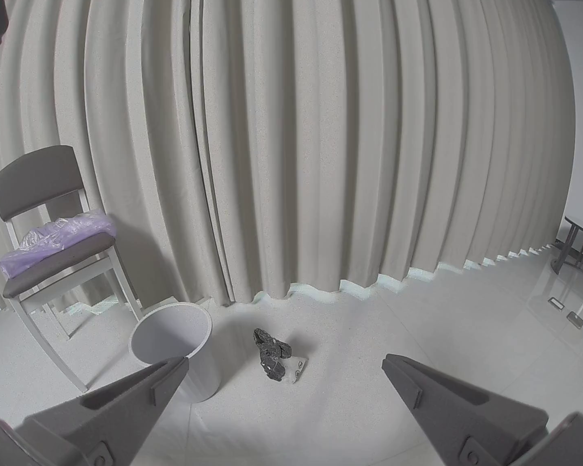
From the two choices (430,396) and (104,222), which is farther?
(104,222)

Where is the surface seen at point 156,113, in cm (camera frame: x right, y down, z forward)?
(-44.6, -41.5, 58.2)

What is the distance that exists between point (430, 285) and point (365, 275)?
0.408 m

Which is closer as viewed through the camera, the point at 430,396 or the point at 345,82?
the point at 430,396

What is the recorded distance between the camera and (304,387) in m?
0.526

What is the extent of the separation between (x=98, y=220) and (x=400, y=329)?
1184 mm

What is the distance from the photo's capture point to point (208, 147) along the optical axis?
2.073ft

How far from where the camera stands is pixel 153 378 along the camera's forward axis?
54 mm

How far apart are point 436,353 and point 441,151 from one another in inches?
32.74

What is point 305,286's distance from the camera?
100.8 cm

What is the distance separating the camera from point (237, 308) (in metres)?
0.870

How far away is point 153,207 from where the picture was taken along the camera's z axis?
2.320 feet

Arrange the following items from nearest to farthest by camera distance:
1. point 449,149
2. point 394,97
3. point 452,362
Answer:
point 452,362 → point 394,97 → point 449,149

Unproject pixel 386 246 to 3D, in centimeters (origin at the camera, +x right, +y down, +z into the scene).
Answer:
(44.6, 5.6, 93.6)

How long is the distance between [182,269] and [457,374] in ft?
3.607

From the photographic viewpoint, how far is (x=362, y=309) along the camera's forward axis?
842mm

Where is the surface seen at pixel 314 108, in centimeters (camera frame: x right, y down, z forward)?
(8.0, -43.5, 68.0)

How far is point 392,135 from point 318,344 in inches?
32.20

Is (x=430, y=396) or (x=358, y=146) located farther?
(x=358, y=146)

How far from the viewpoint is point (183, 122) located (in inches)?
22.91

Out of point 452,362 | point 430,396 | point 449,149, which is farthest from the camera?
point 449,149

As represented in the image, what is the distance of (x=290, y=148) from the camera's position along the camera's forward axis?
2.431ft

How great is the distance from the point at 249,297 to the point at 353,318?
445 mm
